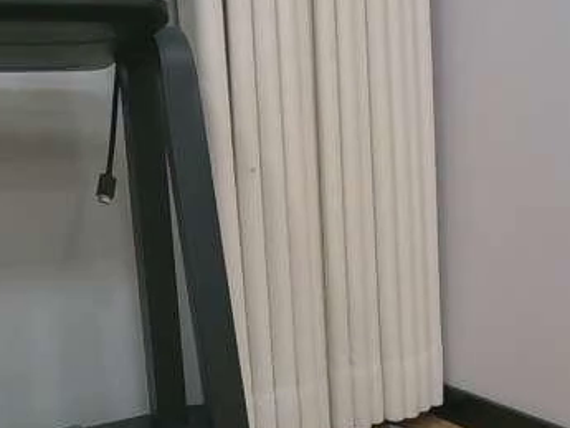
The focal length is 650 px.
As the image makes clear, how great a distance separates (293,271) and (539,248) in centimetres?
32.7

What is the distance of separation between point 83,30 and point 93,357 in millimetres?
476

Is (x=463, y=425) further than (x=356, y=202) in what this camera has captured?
Yes

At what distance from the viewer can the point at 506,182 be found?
3.070ft

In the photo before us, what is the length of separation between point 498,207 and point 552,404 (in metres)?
0.28

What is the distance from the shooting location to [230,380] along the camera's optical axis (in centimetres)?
63.5

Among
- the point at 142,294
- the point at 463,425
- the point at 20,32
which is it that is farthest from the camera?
the point at 463,425

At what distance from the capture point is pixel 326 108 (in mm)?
898

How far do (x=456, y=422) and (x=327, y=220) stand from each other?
1.329 ft

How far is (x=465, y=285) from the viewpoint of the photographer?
39.75 inches

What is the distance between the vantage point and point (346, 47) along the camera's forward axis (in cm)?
90.9

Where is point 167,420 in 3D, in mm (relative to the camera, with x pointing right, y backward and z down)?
(-152, -808, 269)

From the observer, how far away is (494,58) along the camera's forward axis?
0.94 meters

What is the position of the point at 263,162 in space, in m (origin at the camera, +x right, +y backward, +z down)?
(-0.029, -0.845, -0.064)

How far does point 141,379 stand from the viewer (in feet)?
3.04

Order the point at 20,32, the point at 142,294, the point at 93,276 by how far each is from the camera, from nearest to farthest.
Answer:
the point at 20,32, the point at 142,294, the point at 93,276

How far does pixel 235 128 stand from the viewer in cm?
82.7

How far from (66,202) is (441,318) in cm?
60.5

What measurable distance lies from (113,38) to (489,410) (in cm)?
74.8

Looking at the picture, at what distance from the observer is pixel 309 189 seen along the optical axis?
88.9cm

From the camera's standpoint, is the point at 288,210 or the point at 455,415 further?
the point at 455,415

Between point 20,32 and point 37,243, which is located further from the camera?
point 37,243

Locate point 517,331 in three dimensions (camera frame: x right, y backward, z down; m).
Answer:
(0.325, -0.939, 0.167)
